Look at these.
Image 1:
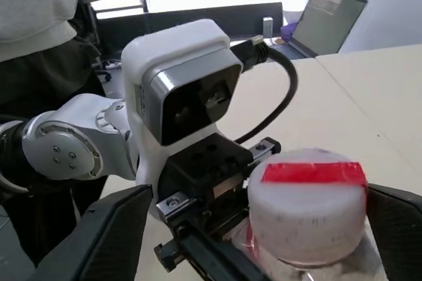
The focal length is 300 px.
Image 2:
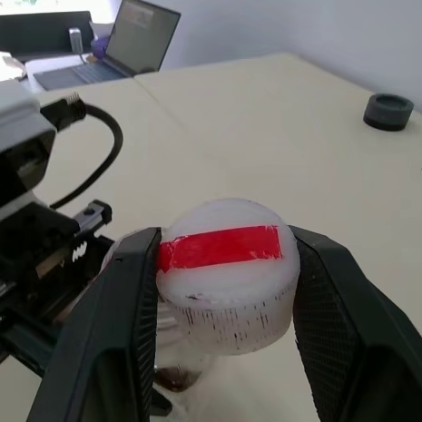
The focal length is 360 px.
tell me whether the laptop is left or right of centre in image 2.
left
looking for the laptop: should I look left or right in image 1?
right
